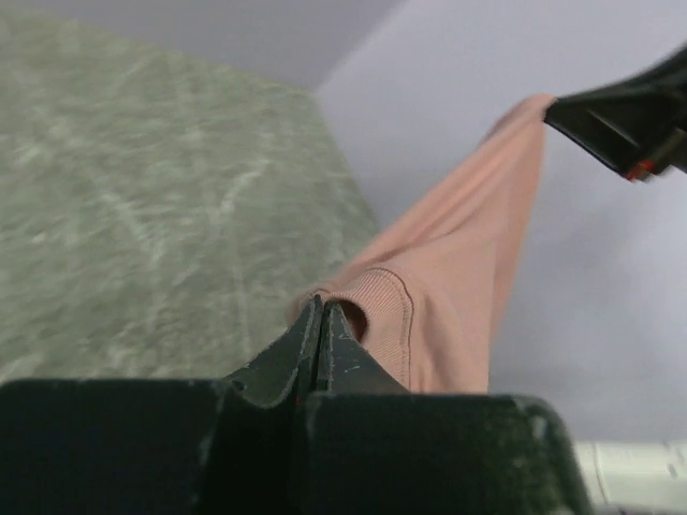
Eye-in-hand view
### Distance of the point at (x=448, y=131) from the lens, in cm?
Estimated at 78.7 cm.

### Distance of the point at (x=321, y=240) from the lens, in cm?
Estimated at 68.3 cm.

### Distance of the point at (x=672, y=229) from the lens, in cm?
Estimated at 63.3 cm.

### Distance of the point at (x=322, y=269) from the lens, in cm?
Estimated at 65.1 cm.

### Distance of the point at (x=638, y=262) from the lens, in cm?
Estimated at 66.3 cm.

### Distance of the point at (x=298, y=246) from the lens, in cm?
Estimated at 63.4 cm.

